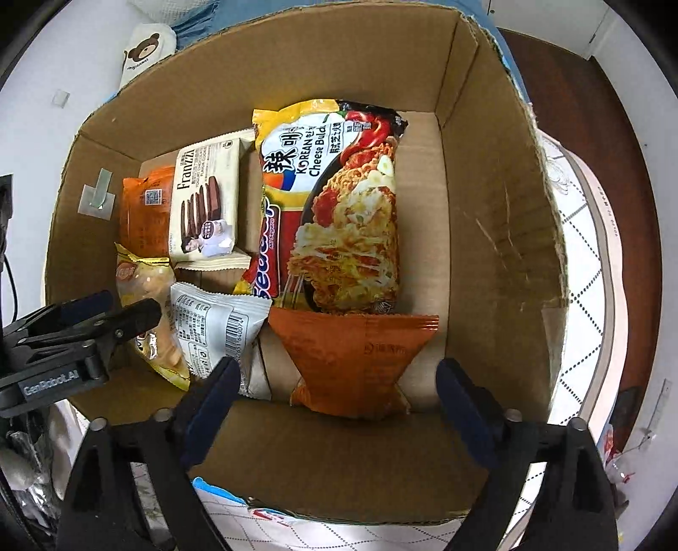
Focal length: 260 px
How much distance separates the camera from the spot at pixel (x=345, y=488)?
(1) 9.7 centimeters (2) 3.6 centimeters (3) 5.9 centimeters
1

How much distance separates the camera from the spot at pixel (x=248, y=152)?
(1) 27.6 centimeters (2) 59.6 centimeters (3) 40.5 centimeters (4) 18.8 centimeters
4

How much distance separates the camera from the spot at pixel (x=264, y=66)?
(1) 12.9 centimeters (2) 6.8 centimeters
1

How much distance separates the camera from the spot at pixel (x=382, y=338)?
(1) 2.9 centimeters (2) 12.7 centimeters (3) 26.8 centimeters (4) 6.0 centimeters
2

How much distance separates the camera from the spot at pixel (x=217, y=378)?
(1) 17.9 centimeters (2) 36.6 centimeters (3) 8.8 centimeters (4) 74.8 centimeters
3

